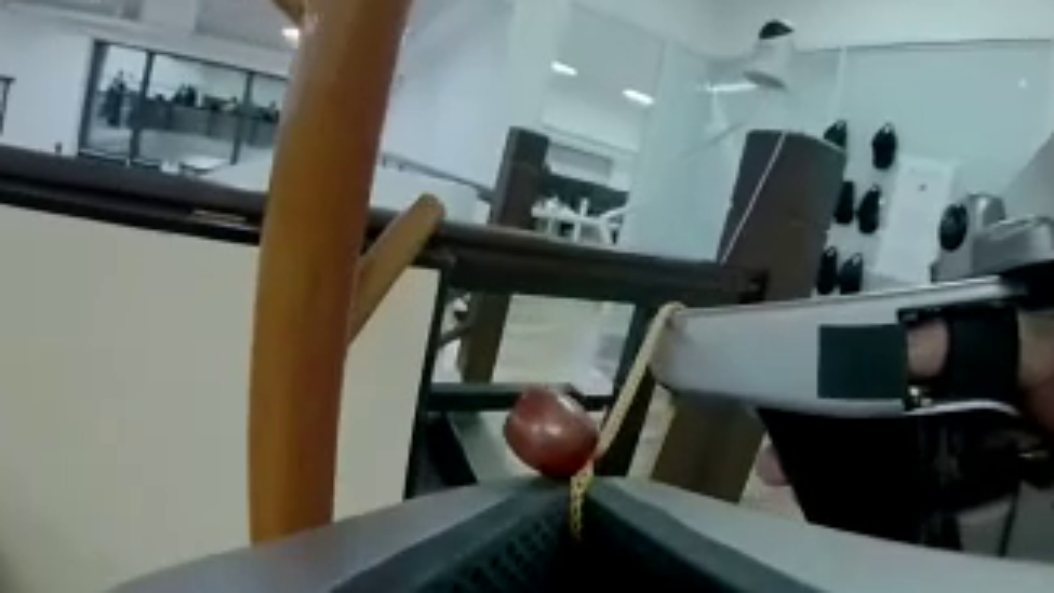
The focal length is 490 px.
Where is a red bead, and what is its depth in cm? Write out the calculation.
Pixel: (552, 435)
Edges: (505, 418), (595, 447)
Size in the image = √((595 - 505)² + (447 - 418)²) = 95 px
Real size ≈ 2.1 cm
Depth = focal length · real size / size in the image = 490 · 2.1 / 95 = 10.8 cm
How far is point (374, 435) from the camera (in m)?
0.495
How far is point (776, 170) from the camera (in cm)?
85.4
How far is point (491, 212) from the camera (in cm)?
216.9
